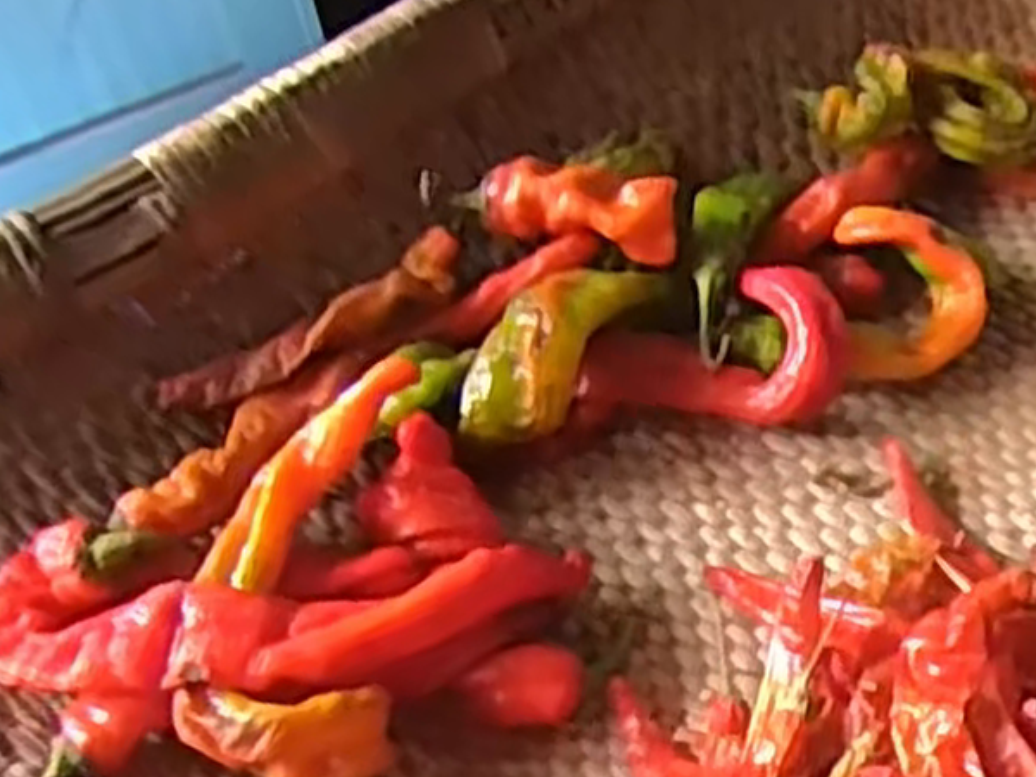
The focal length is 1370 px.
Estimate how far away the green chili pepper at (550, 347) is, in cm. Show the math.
Edge pixels: (612, 271), (473, 443)
Physical size ≈ 7.7 cm
Size in pixels = √((612 - 473)² + (443 - 271)²) = 221 px
Depth = focal length × physical size / size in pixels = 1370 × 7.7 / 221 = 47.7 cm
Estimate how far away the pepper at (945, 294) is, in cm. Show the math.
Edge pixels: (911, 210), (911, 382)
Physical size ≈ 6.5 cm
Size in pixels = 382 - 210 = 172 px
Depth = focal length × physical size / size in pixels = 1370 × 6.5 / 172 = 51.8 cm
